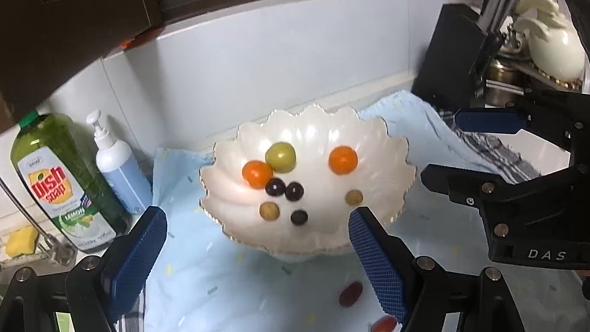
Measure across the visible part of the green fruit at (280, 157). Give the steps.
Actual span ≈ 4.7 cm
Opposite edges: (265, 157), (296, 157)
Span in pixels = 296 − 265 = 31 px
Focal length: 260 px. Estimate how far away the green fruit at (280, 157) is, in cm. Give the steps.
Distance from the camera = focal length × actual span ÷ span in pixels = 260 × 4.7 ÷ 31 = 39.4 cm
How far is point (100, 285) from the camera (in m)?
0.063
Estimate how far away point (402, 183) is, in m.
0.280
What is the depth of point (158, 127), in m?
0.406
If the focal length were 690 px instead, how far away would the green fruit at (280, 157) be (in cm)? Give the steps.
Distance from the camera = focal length × actual span ÷ span in pixels = 690 × 4.7 ÷ 31 = 104.6 cm
